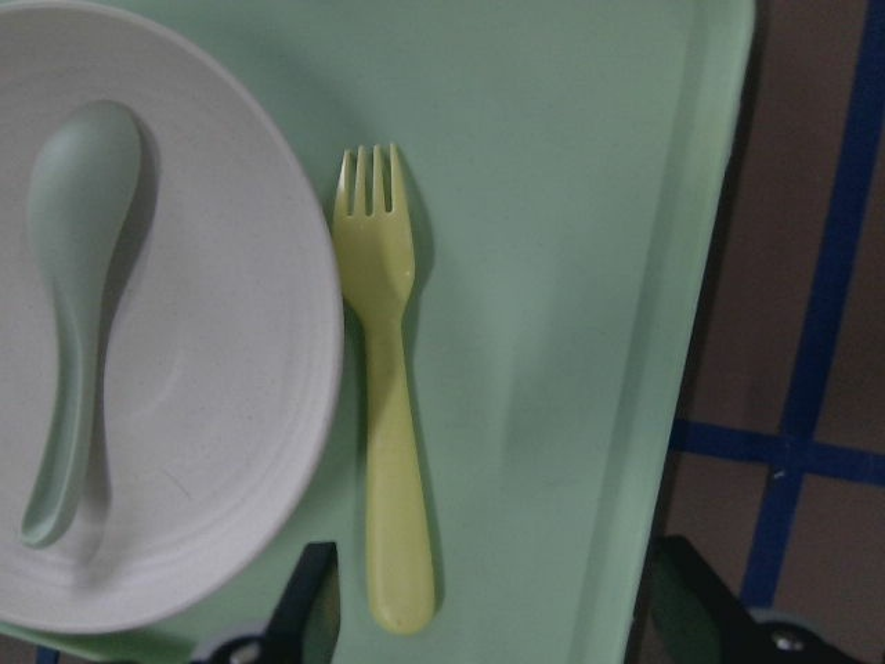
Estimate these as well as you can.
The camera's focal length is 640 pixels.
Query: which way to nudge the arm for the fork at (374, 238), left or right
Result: left
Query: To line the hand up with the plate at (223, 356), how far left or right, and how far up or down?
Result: left by 88 mm, up by 44 mm
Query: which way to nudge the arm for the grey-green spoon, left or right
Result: left
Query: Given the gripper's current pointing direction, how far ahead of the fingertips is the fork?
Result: 51 mm
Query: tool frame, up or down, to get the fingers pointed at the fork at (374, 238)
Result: up
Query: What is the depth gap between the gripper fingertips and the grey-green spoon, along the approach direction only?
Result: 57 mm
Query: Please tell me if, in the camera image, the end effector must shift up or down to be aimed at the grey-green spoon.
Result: up
